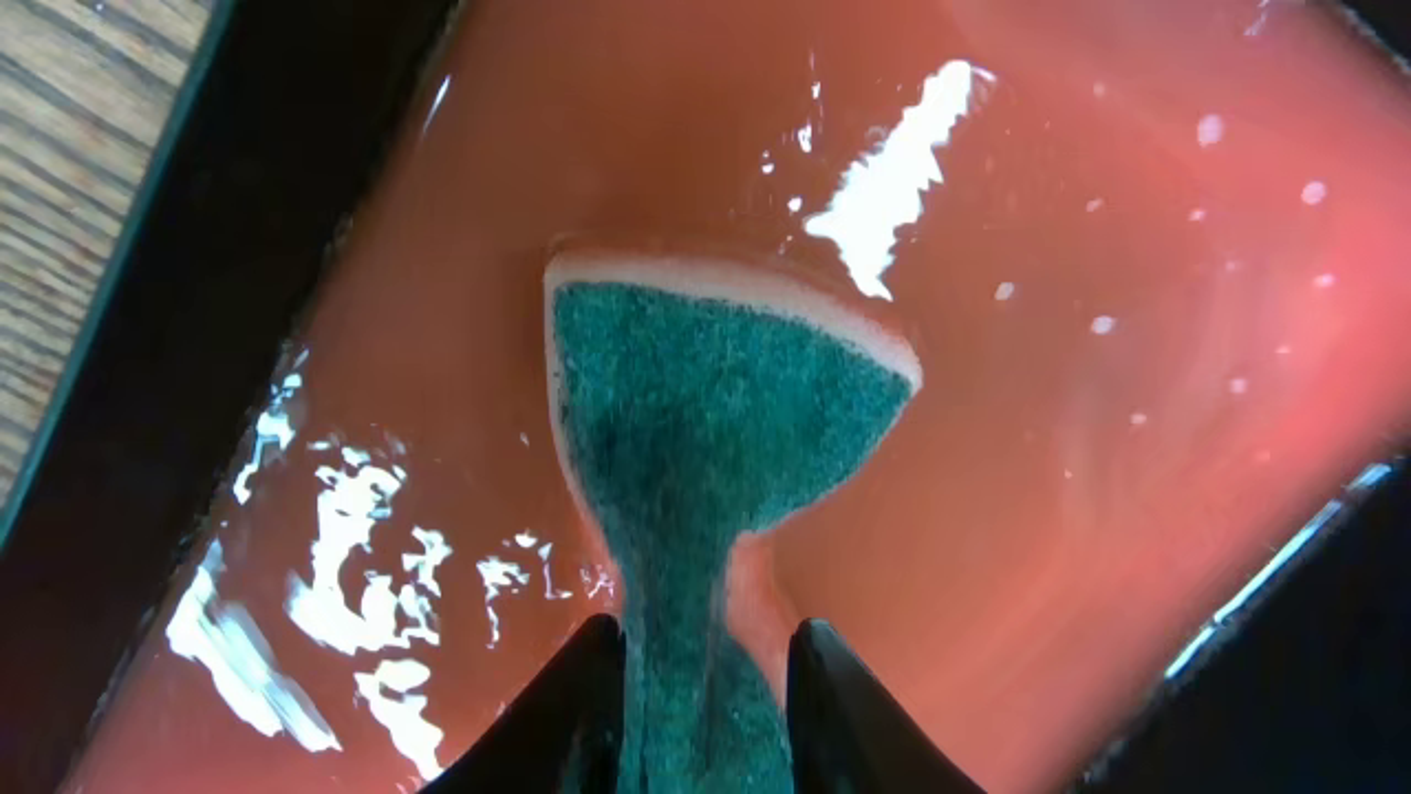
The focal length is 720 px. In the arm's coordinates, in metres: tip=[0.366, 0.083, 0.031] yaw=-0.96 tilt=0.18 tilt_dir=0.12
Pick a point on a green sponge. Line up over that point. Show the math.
Green sponge: at (728, 406)
Where the gripper would land: (689, 561)
Offset right in the picture ~ 0.006 m
Offset up in the picture ~ 0.025 m
Picture right, in the arm's axes = (cos(yaw), sin(yaw)) = (cos(-0.96), sin(-0.96)) = (0.574, -0.819)
Picture up, in the arm's axes = (-sin(yaw), cos(yaw)) = (0.819, 0.574)
Move = offset right * picture right + offset up * picture up = 0.006 * (0.574, -0.819) + 0.025 * (0.819, 0.574) = (0.024, 0.009) m
Target = tip + move = (0.366, 0.083) + (0.024, 0.009) = (0.390, 0.092) m
Length of the move = sqrt(0.024**2 + 0.009**2) = 0.026 m
Lined up to begin with (within 0.02 m)? 0.026 >= 0.02, so no
